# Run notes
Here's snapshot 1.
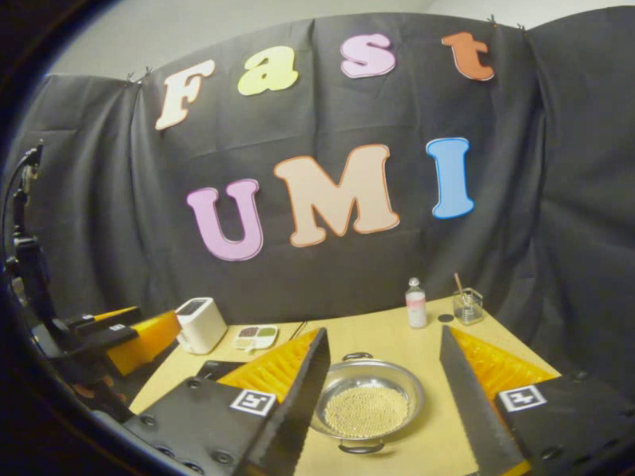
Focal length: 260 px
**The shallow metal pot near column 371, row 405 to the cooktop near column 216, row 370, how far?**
Approximately 45.6 centimetres

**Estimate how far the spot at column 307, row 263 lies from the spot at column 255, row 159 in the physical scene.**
Approximately 44.1 centimetres

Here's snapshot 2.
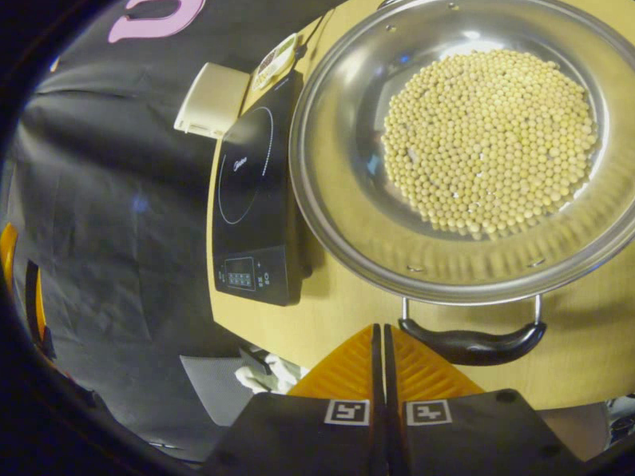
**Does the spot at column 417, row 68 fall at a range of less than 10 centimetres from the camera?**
Nope

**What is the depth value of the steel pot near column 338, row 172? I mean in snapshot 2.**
Approximately 22.8 centimetres

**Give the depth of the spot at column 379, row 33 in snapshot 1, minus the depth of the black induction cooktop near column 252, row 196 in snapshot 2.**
31.1 centimetres

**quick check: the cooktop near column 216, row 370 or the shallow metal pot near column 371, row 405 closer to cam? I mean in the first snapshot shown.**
The shallow metal pot

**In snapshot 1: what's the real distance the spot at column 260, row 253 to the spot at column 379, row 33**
Approximately 104.1 centimetres

